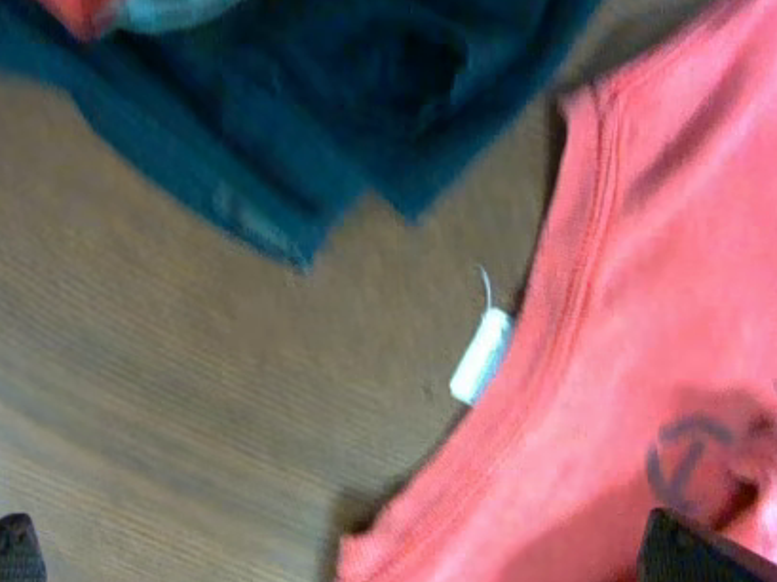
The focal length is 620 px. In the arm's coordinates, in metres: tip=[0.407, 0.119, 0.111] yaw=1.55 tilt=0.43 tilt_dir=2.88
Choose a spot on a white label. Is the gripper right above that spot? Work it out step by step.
White label: at (481, 362)
Where the gripper would land: (304, 411)
Offset right in the picture ≈ 0.063 m
Offset up in the picture ≈ 0.017 m
Picture right, in the arm's axes = (cos(yaw), sin(yaw)) = (cos(1.55), sin(1.55)) = (0.021, 1.000)
Picture up, in the arm's axes = (-sin(yaw), cos(yaw)) = (-1.000, 0.021)
Move = offset right × picture right + offset up × picture up = 0.063 × (0.021, 1.000) + 0.017 × (-1.000, 0.021) = (-0.016, 0.063) m
Target = tip + move = (0.407, 0.119) + (-0.016, 0.063) = (0.391, 0.182) m
Length of the move = √((-0.016)² + 0.063²) = 0.065 m
Lined up (within 0.02 m)? 0.065 ≥ 0.02, so no
